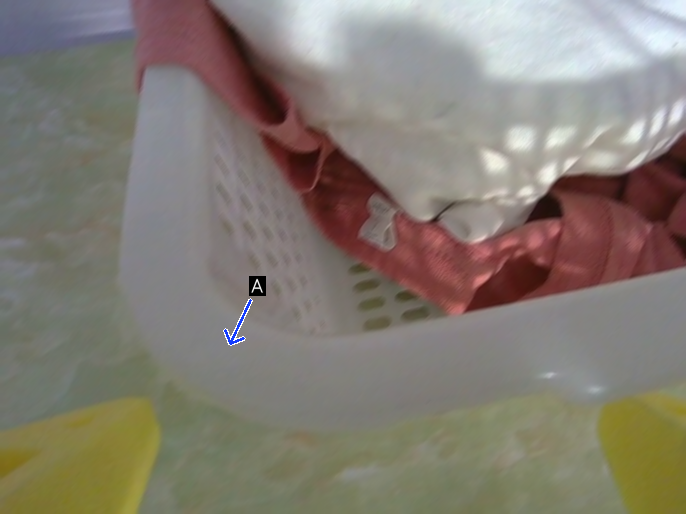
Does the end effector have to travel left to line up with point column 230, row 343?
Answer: Yes.
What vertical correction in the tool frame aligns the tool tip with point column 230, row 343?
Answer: Up by 3.1cm.
